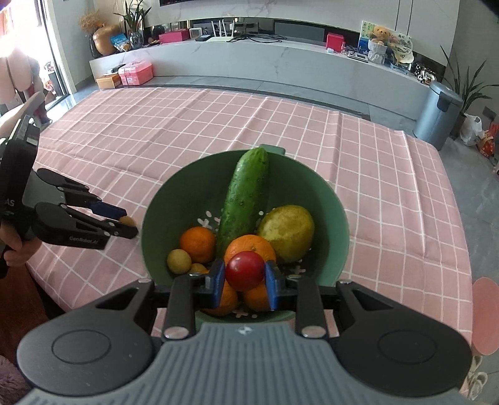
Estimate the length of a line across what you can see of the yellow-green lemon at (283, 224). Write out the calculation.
Real span: about 5.7 cm
Edges: (272, 209), (305, 254)
Apparent span = sqrt((305 - 272)^2 + (254 - 209)^2) = 56 px
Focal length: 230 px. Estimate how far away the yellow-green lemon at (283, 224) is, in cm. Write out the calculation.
Distance = focal length * real span / apparent span = 230 * 5.7 / 56 = 23.4 cm
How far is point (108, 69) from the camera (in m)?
1.827
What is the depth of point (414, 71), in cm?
114.0
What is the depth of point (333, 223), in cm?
22.1
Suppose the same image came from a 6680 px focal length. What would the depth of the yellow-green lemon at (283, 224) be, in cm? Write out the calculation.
Distance = focal length * real span / apparent span = 6680 * 5.7 / 56 = 679.9 cm
